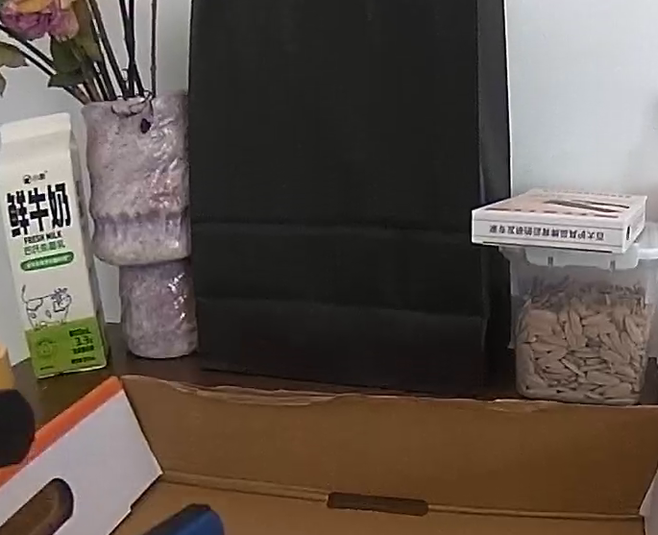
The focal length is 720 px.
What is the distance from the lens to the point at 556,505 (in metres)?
0.357

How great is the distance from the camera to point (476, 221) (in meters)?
0.441

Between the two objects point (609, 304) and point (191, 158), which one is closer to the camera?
point (609, 304)

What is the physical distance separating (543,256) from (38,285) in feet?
1.432

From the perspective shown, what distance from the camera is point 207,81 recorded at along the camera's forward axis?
0.574 metres

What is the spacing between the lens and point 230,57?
1.849 ft

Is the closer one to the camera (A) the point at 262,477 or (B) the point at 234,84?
(A) the point at 262,477

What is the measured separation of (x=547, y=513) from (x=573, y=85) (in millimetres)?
358

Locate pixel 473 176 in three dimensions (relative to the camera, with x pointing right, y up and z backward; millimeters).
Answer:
(99, 65, -492)

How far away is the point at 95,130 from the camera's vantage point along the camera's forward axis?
0.606 meters

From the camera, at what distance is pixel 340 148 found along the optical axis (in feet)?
1.761

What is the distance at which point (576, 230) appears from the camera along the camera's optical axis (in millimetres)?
419

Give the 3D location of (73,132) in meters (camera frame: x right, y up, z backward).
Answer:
(-0.238, 0.127, -0.624)

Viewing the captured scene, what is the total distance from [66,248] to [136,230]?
68 mm

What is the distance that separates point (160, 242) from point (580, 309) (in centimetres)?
35.7

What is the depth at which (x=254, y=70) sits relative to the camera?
0.557 metres

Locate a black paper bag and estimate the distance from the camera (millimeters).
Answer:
(353,168), 535 millimeters

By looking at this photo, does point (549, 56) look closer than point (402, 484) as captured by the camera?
No
